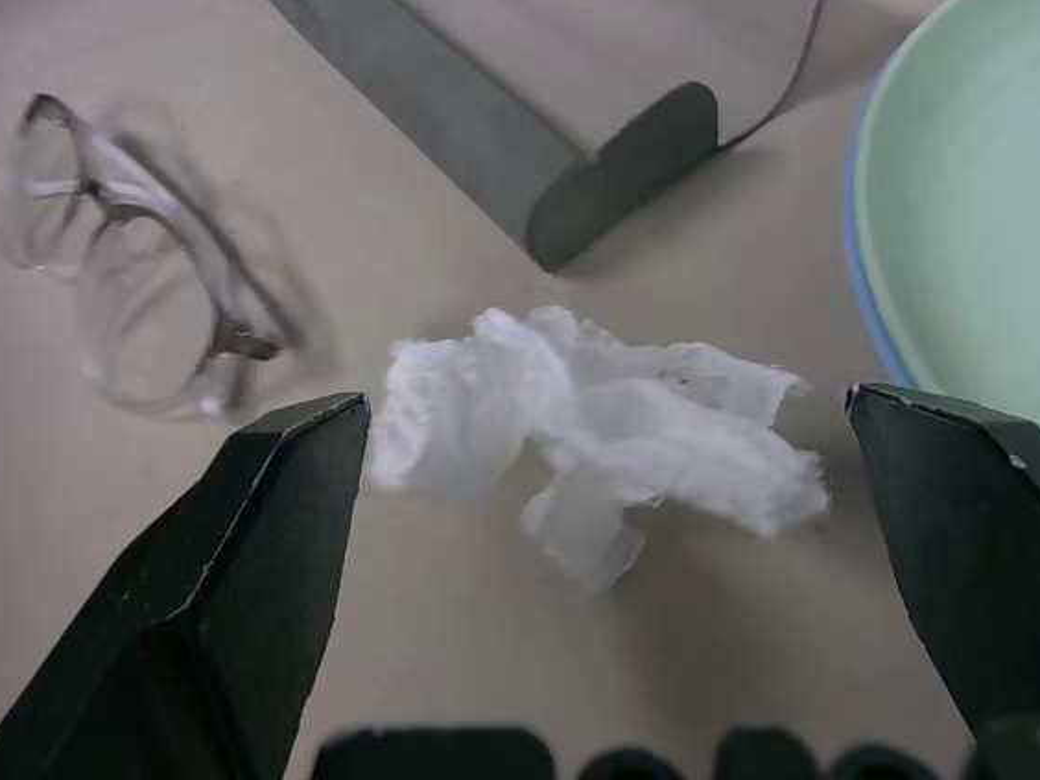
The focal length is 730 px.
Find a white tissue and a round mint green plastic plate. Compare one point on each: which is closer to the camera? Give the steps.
White tissue: at (668, 415), depth ~ 12.5 cm
Round mint green plastic plate: at (987, 185), depth ~ 15.3 cm
Comparison: 12.5 < 15.3
Closer: white tissue
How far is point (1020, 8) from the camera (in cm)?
16.1
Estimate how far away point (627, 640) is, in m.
0.122
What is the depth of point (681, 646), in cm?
12.0
